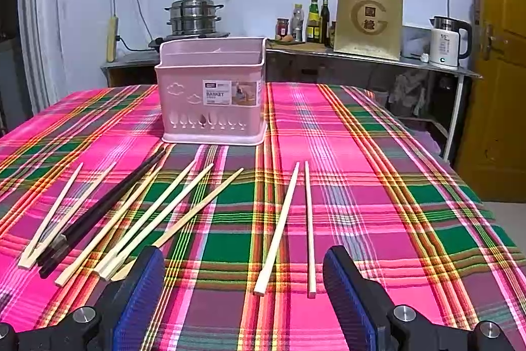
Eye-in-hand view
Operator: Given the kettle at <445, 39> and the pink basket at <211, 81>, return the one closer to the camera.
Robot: pink basket
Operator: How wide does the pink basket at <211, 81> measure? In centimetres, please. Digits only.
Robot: 14.2
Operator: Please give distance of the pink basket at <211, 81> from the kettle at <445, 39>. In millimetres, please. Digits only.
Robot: 1238
